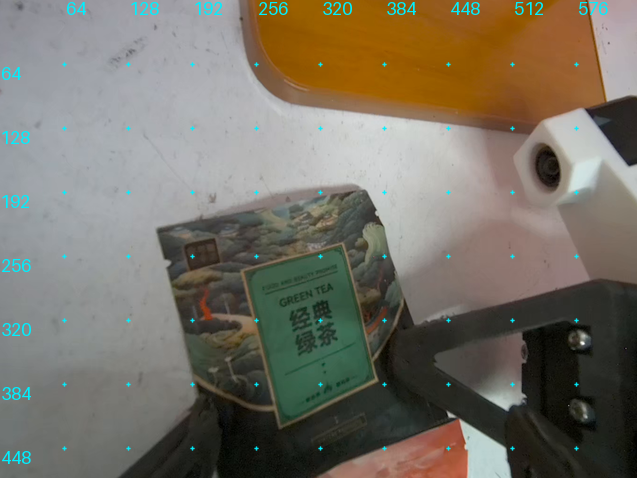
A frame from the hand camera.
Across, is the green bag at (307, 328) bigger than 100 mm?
No.
